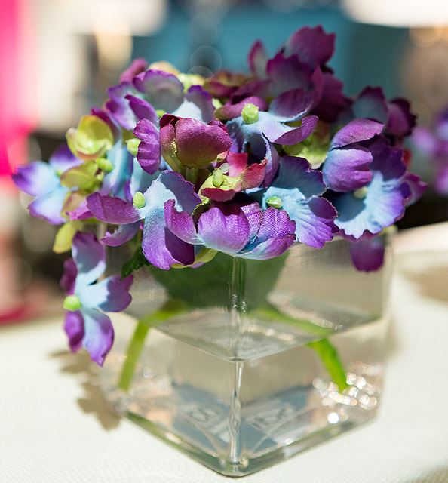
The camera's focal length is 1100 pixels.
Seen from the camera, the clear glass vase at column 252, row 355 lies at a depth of 0.415 m.
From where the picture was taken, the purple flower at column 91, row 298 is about 0.432 m away.
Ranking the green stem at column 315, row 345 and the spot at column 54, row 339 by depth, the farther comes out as the spot at column 54, row 339.
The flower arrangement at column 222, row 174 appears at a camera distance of 0.386 m.
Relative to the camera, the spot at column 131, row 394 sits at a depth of 0.466 m.
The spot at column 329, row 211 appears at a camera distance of 0.397 m.
